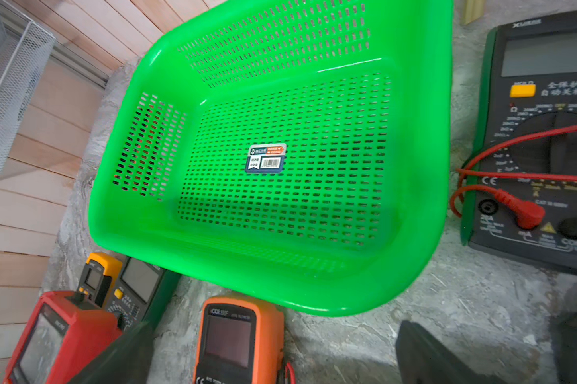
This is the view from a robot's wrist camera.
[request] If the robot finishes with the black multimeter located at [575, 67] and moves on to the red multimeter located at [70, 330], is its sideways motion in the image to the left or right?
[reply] left
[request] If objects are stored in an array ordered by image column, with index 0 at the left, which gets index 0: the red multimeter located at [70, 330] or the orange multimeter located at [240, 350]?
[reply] the red multimeter
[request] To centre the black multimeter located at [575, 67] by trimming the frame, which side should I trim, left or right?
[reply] left
